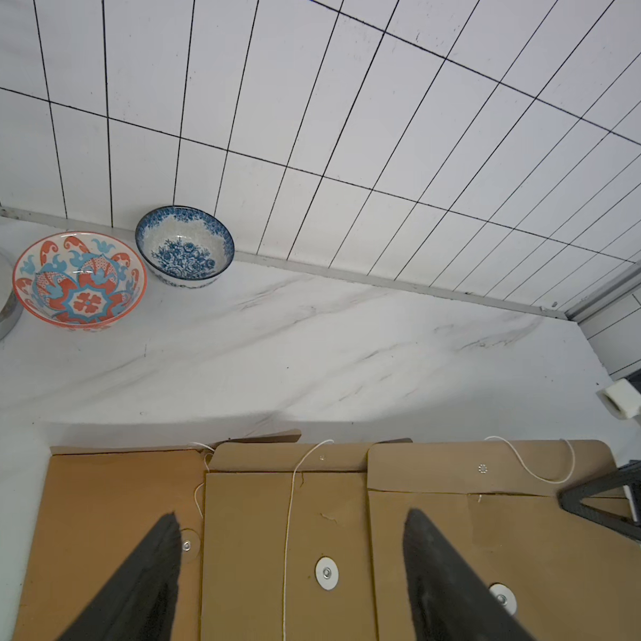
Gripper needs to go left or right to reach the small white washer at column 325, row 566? right
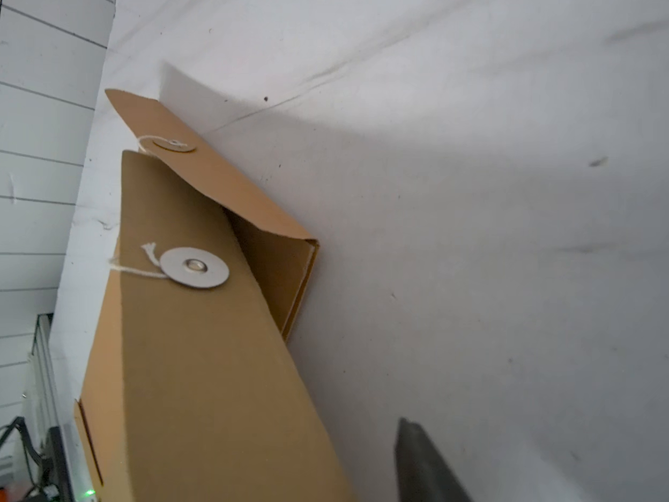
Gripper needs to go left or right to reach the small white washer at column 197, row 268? left
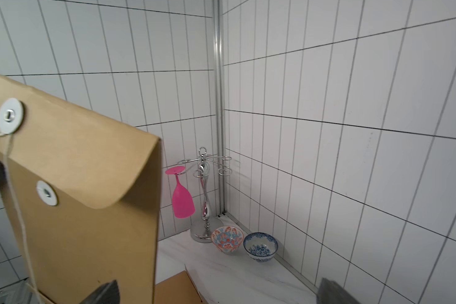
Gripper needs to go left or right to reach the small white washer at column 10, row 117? left
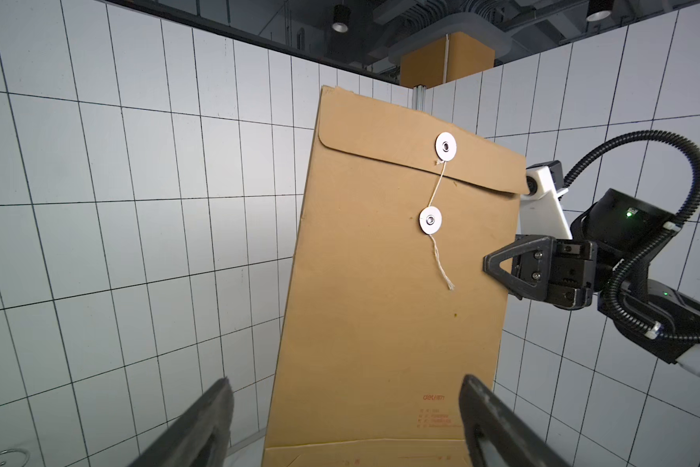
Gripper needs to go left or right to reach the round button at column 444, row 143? right
